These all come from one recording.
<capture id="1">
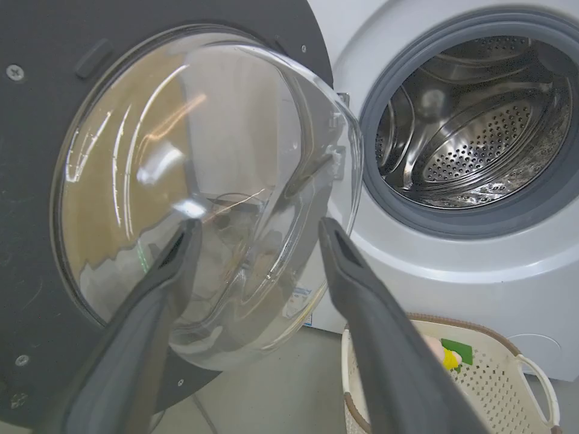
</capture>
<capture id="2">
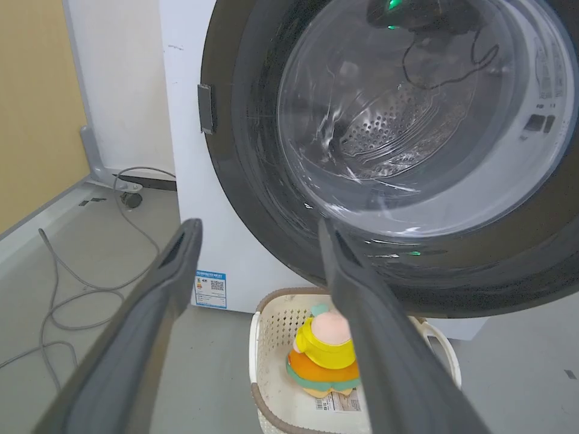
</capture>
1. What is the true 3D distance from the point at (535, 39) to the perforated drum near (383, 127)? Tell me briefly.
It comes to 19.6cm.
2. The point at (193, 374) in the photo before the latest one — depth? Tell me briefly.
Around 33.0cm.
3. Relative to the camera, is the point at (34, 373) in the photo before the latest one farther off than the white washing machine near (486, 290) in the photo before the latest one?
nope
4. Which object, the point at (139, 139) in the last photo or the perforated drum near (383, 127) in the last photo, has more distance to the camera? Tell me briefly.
The point at (139, 139) in the last photo sits farther back.
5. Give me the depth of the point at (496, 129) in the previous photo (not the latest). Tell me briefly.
Depth: 75.6cm.
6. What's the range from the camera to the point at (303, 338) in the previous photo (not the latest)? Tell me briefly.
I'd estimate 72.6cm.
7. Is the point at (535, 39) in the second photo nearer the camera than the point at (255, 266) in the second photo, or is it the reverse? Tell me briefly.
It's the point at (535, 39) in the second photo.
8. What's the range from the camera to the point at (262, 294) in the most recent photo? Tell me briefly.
About 61.4cm from the camera.
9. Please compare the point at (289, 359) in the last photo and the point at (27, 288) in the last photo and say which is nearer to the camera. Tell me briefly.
The point at (289, 359) in the last photo is nearer.
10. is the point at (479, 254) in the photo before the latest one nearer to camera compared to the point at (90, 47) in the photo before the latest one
nope
